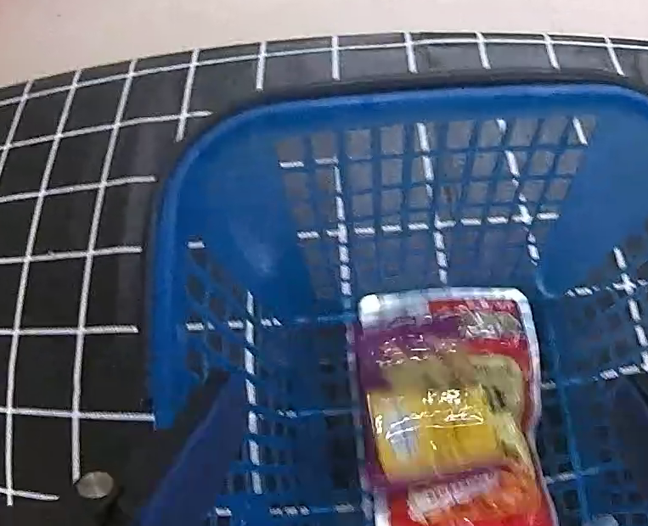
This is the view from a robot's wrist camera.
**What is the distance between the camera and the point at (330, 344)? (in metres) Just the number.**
0.250

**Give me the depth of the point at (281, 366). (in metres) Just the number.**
0.247

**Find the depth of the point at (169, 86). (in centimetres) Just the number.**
33.1

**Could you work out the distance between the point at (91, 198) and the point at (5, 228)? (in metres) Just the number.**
0.071

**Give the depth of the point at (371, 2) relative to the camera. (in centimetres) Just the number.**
97.0

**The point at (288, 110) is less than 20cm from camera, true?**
yes

